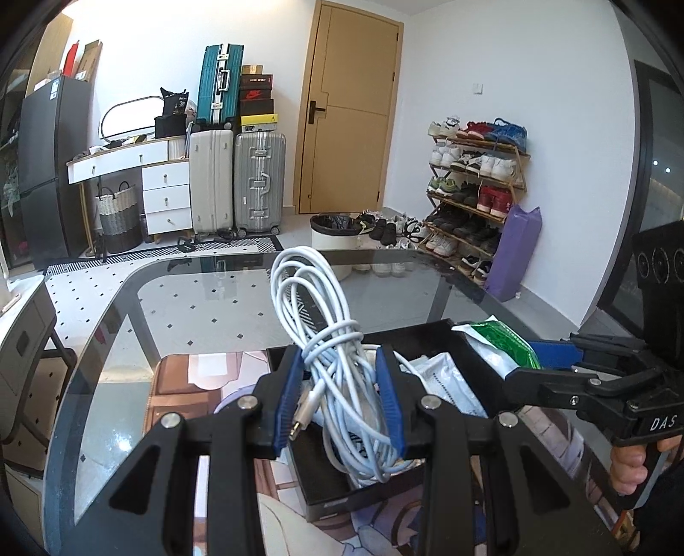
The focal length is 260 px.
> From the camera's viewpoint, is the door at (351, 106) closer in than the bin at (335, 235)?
No
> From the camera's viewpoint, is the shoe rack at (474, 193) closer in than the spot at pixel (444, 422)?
No
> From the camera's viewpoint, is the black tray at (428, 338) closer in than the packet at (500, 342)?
No
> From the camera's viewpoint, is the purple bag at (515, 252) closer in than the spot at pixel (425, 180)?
Yes
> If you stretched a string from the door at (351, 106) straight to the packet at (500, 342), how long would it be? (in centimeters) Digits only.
249.7
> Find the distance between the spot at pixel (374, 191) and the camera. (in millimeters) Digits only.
2567
